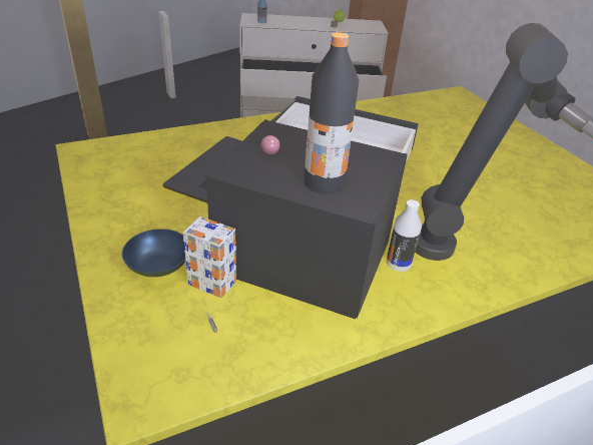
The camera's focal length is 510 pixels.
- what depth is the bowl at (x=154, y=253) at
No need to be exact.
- About 4 feet
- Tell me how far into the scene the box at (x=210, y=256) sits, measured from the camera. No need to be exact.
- About 4 feet
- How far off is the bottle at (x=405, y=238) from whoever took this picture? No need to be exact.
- About 4 feet
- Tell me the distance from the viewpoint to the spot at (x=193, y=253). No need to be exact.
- About 4 feet
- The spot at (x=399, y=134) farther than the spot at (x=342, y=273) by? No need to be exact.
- About 1 foot
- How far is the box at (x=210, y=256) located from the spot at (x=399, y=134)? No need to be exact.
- About 2 feet
